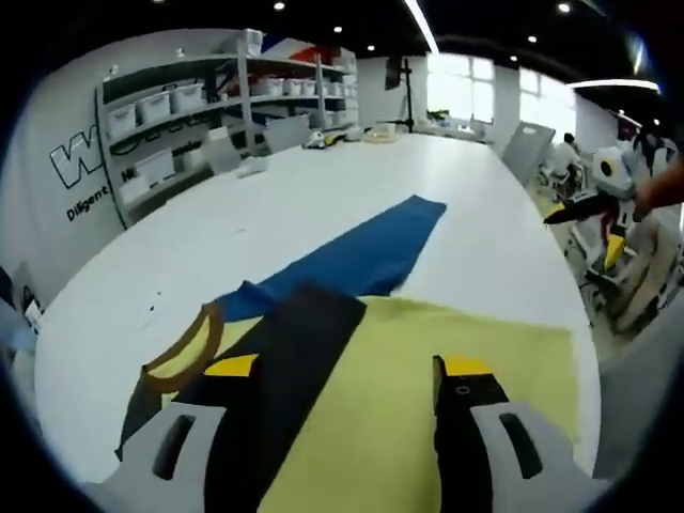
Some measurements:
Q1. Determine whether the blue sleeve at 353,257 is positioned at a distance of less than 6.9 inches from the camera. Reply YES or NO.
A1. NO

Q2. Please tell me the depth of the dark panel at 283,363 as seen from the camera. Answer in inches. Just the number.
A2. 7.2

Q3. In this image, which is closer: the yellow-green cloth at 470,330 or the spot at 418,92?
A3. yellow-green cloth at 470,330

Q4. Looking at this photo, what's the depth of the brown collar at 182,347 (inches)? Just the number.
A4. 7.5

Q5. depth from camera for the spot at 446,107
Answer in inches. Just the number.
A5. 166.2

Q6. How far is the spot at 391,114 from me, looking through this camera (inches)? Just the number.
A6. 164.5

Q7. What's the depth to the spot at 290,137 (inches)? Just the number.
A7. 52.5

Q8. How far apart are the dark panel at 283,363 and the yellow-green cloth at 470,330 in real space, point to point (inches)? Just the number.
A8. 7.4

